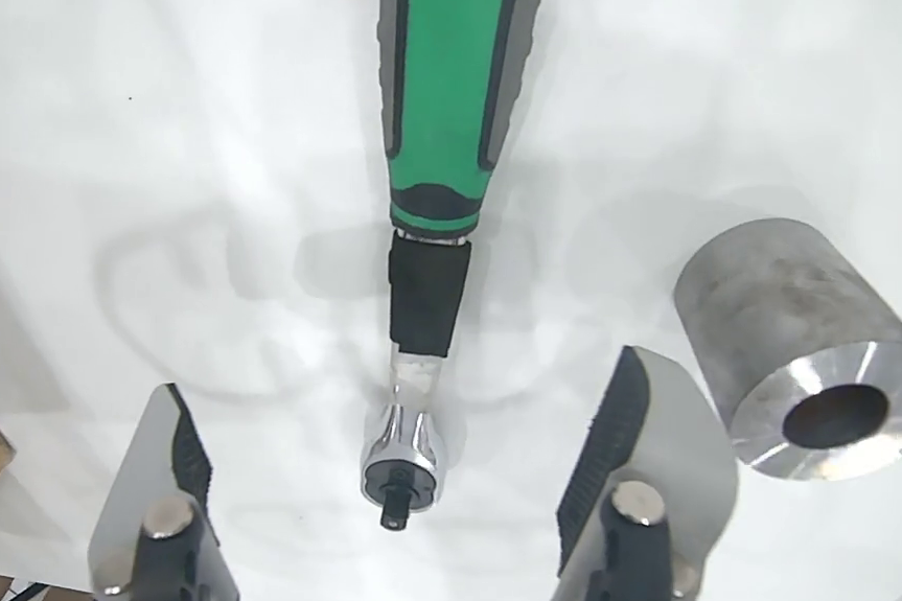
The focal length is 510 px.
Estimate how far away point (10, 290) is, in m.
0.183
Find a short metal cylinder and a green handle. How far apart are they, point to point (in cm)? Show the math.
Short metal cylinder: pixel (805, 350), depth ≈ 9.0 cm
Green handle: pixel (462, 6), depth ≈ 8.6 cm
Offset across the image ≈ 8.8 cm
Depth offset = 9.0 - 8.6 = 0.4 cm
Distance = √(offset across the image² + depth offset²) = √(8.8² + 0.4²) = 8.8 cm
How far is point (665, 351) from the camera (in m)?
0.152
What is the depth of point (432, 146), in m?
0.105
